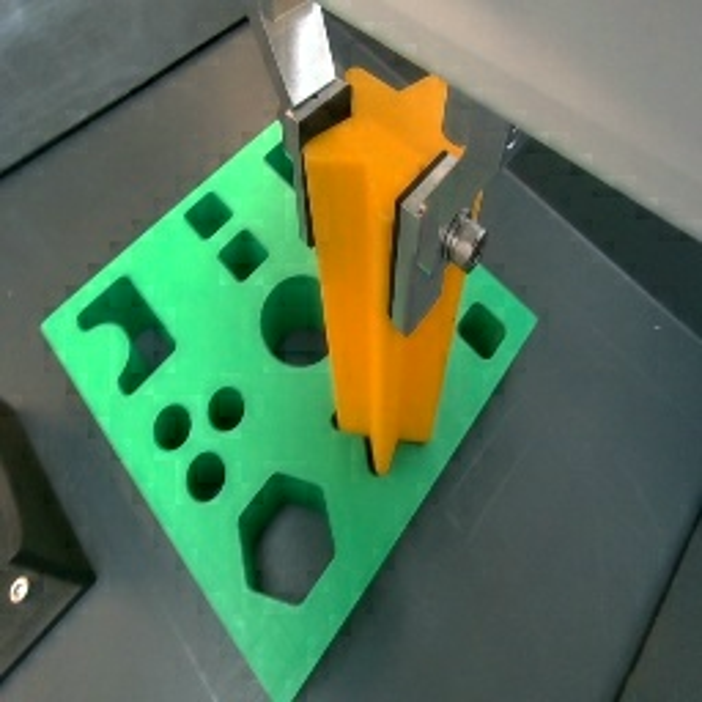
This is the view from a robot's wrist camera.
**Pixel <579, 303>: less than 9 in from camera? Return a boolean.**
False

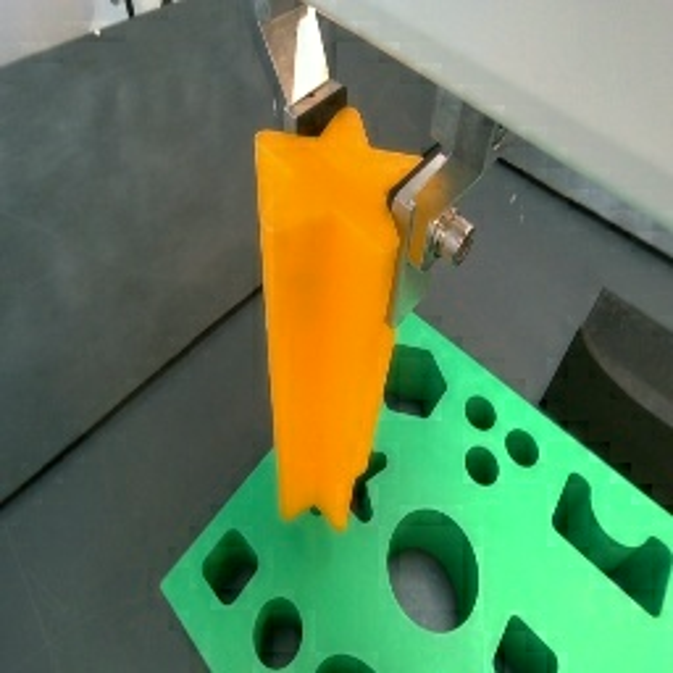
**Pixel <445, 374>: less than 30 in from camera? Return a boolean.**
True

